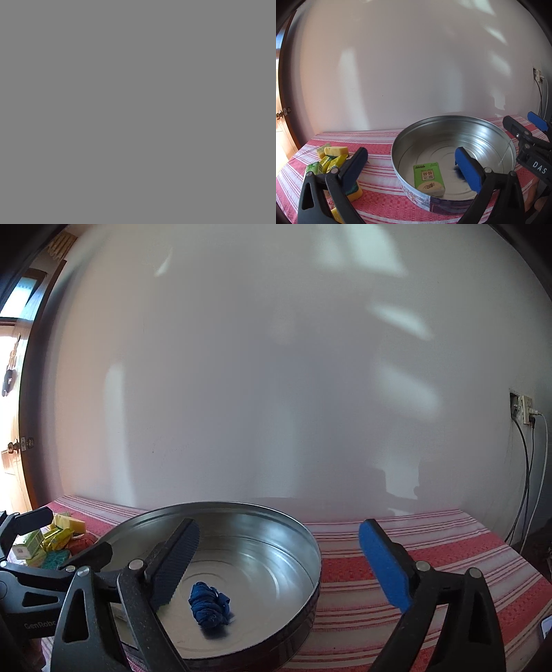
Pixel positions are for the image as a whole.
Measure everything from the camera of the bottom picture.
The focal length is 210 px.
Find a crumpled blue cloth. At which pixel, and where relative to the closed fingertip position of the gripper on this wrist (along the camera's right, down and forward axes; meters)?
[210, 606], offset (-0.057, 0.092, 0.019)

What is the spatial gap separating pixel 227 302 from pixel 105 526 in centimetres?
49.9

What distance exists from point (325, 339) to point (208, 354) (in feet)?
0.669

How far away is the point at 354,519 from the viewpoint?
359 mm

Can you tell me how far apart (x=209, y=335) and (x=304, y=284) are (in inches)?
7.75

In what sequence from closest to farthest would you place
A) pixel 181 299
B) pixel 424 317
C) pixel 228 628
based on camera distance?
1. pixel 228 628
2. pixel 424 317
3. pixel 181 299

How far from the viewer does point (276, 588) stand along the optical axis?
20.6cm

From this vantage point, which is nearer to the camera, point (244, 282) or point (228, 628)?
point (228, 628)

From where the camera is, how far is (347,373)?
1.018 feet

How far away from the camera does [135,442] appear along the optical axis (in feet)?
1.279

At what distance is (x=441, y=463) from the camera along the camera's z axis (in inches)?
12.38

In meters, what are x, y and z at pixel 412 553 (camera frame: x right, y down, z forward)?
(0.201, 0.135, 0.240)

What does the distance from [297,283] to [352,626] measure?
494 mm

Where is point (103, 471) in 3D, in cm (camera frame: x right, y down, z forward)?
(-44.3, 2.8, 42.2)

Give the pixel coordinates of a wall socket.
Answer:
[520, 407]

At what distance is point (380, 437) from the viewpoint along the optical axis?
12.75 inches

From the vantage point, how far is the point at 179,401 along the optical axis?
35.8 centimetres

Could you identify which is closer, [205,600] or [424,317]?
[205,600]

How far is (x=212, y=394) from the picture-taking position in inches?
13.67
